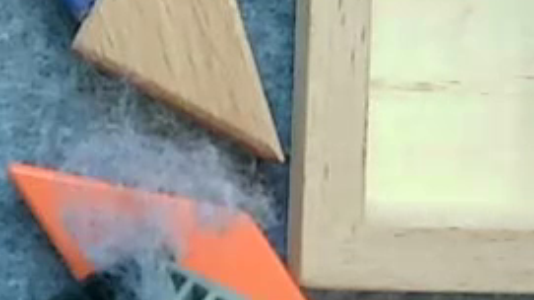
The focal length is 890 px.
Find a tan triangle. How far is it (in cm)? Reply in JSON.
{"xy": [162, 26], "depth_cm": 12.5}
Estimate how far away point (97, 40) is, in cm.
12.4
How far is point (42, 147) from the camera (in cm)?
13.0
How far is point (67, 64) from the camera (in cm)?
13.1
